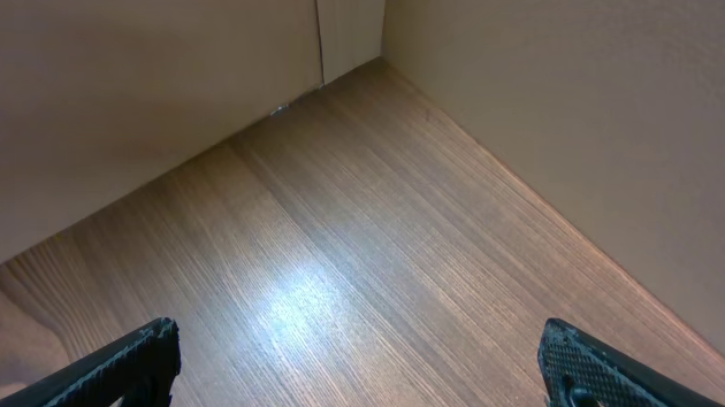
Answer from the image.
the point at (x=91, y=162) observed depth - 44 cm.
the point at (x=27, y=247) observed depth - 46 cm.
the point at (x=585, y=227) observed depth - 46 cm.
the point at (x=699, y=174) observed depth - 32 cm.
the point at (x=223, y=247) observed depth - 46 cm.
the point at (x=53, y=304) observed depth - 43 cm.
